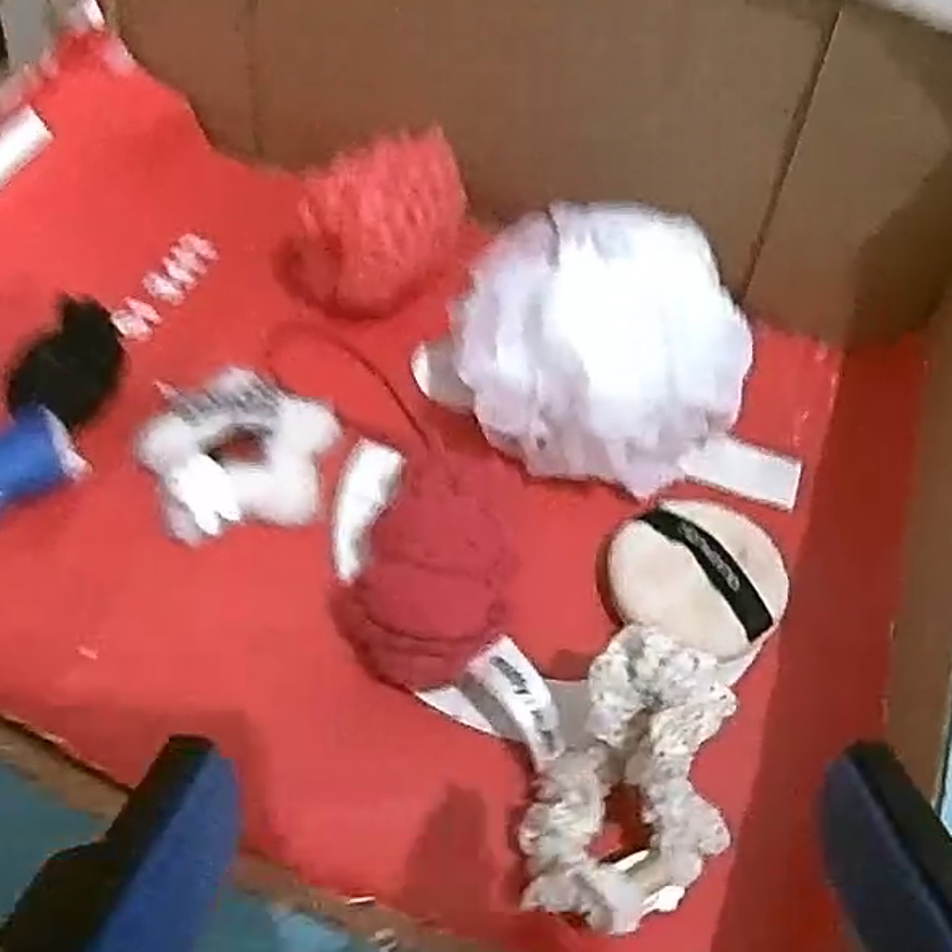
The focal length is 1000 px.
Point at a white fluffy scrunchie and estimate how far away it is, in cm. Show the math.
Pixel: (659, 701)
Opposite edges: (580, 920), (707, 658)
Span in pixels = √((707 − 580)² + (920 − 658)²) = 291 px
Real span ≈ 6.9 cm
Distance = focal length × real span / span in pixels = 1000 × 6.9 / 291 = 23.7 cm
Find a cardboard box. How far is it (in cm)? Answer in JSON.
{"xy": [856, 163], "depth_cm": 30.3}
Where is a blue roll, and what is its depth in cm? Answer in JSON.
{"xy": [24, 461], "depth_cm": 27.2}
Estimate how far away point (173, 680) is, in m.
0.26
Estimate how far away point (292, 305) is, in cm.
34.6
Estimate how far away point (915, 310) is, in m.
0.34
